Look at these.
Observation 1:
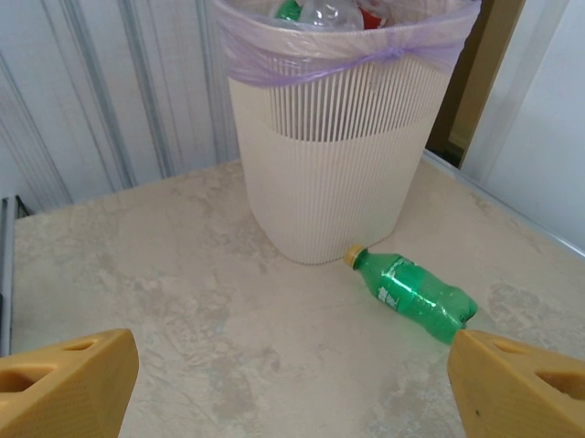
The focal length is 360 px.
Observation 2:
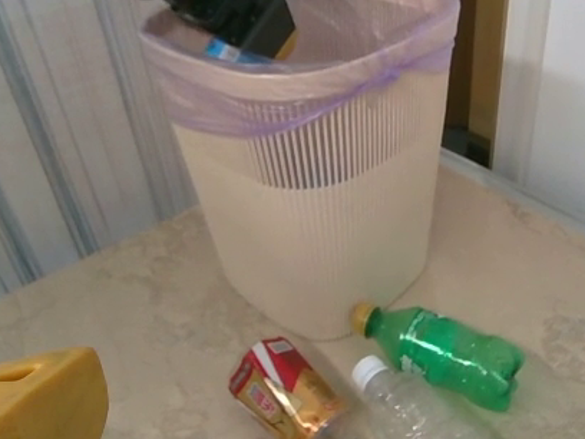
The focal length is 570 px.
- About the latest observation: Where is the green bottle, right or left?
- right
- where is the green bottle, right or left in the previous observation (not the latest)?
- right
